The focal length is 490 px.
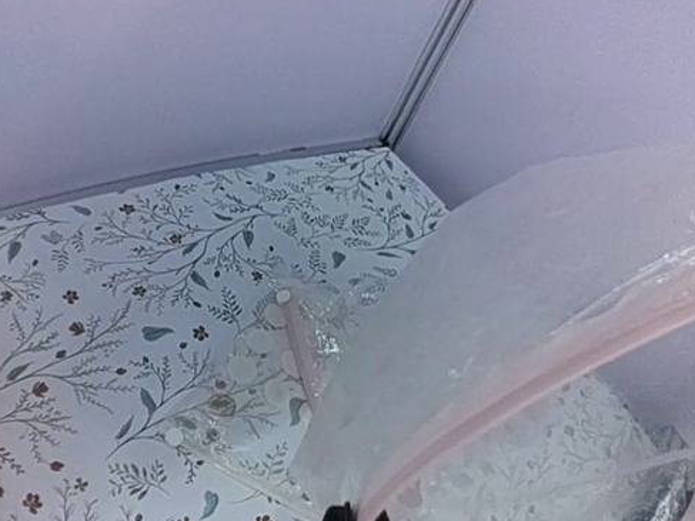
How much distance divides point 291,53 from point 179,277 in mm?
339

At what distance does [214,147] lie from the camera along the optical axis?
667 mm

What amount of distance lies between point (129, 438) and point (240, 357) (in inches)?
5.48

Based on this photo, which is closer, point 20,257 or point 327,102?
point 20,257

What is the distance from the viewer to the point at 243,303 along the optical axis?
0.52 metres

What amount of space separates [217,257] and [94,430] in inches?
9.82

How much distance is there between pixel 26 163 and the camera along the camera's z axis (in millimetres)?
473

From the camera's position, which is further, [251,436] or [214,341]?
[214,341]

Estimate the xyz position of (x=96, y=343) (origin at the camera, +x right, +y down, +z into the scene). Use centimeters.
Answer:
(-24.2, 7.8, 42.2)

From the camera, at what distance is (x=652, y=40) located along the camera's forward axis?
1.793 feet

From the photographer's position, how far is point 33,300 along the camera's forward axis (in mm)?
422

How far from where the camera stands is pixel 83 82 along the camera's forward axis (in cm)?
45.4

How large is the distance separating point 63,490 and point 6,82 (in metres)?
0.39

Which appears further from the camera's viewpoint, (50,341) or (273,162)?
(273,162)

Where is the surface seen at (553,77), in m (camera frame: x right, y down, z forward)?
(0.319, -0.287, 0.678)

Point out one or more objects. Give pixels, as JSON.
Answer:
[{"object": "zipper", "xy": [558, 371]}]

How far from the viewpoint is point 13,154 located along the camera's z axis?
0.45 meters

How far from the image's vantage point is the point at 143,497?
346 millimetres
